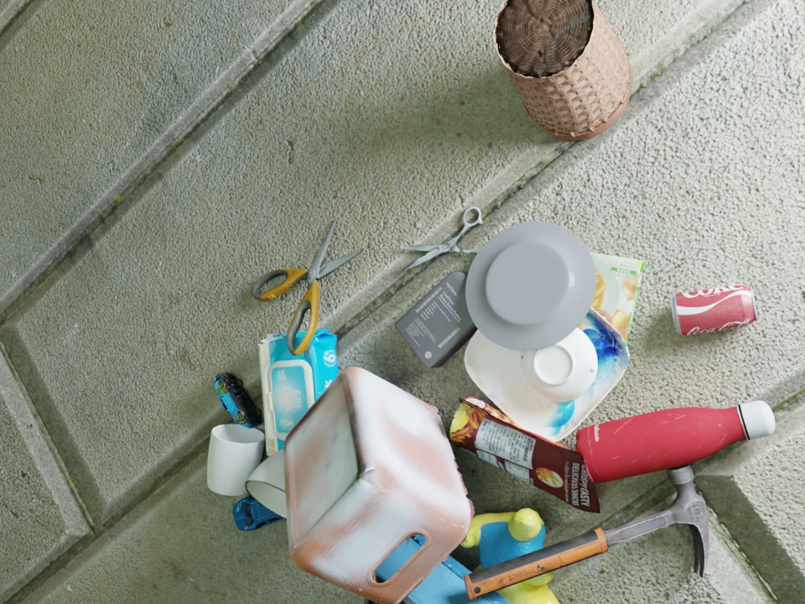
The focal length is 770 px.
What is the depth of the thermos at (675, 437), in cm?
96.0
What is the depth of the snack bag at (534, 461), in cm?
100.4
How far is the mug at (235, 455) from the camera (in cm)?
120.2
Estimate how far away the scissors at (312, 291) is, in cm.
115.4
